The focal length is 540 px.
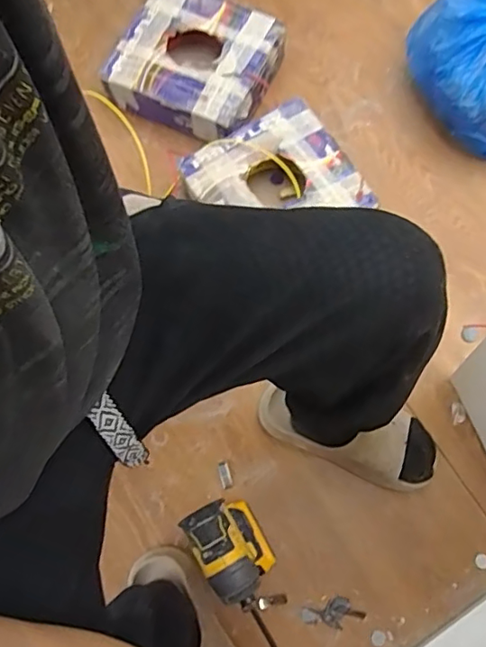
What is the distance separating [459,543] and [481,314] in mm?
394

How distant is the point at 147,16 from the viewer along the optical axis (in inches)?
43.19

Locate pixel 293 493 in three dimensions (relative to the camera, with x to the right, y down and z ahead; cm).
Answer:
(8.3, 27.6, 85.1)

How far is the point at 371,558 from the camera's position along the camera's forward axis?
2.644ft

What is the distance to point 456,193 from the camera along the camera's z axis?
99.6 centimetres

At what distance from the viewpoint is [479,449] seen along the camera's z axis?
846mm

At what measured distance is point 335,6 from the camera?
117.1cm

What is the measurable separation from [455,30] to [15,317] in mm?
919

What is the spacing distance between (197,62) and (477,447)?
0.857m

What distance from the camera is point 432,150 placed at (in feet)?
3.405

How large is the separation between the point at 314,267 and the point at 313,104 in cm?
76.3

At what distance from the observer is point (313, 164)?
95.5 centimetres

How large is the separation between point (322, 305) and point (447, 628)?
62.7 centimetres

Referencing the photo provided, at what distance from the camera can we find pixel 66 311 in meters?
0.376

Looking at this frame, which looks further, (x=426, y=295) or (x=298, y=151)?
(x=298, y=151)

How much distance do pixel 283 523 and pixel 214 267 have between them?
53.7 cm

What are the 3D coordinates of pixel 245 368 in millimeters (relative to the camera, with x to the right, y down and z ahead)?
(4, 40, 467)

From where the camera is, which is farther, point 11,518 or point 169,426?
point 169,426

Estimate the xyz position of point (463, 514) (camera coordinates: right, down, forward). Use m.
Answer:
(0.356, 0.311, 0.820)

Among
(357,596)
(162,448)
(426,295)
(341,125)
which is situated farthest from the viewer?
(341,125)

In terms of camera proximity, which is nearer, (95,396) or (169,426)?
(95,396)

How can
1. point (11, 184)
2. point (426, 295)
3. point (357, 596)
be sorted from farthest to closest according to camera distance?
point (357, 596) > point (426, 295) > point (11, 184)

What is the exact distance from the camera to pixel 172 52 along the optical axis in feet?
3.536
